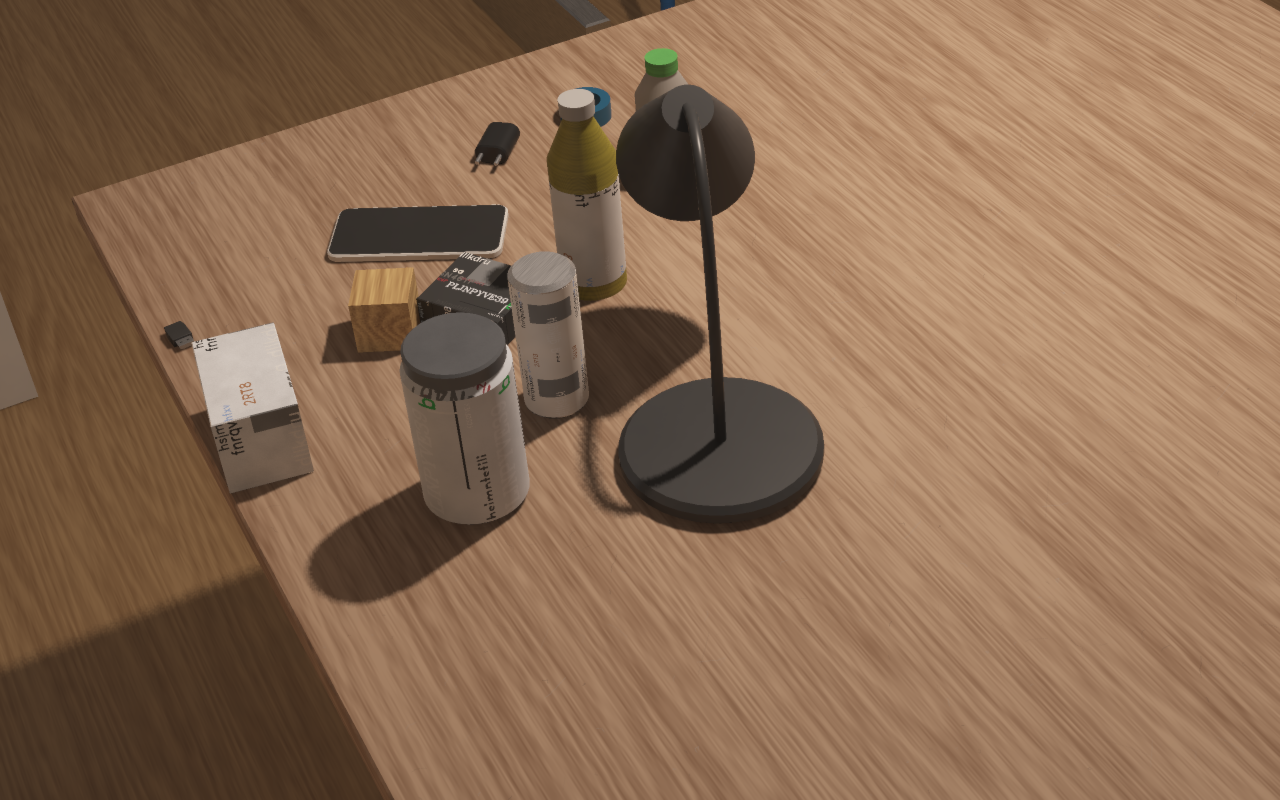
Estimate the distance from the camera to the bottle @ column 587, row 198. Tell me briefly.
=> Depth: 1.52 m.
Report the depth value at the plug @ column 497, row 143. Answer in a sentence.
=> It's 1.75 m away.
Pixel column 251, row 462 or the phone @ column 418, row 233: which one is nearer the camera? Answer in a sentence.
=> Pixel column 251, row 462 is closest.
Camera-to-pixel column 296, row 305 range? Answer in a sentence.
=> It's roughly 1.61 m from the lens.
what is distance of pixel column 171, row 413 to the camera
Tell me briefly.
=> Somewhere near 2.88 m.
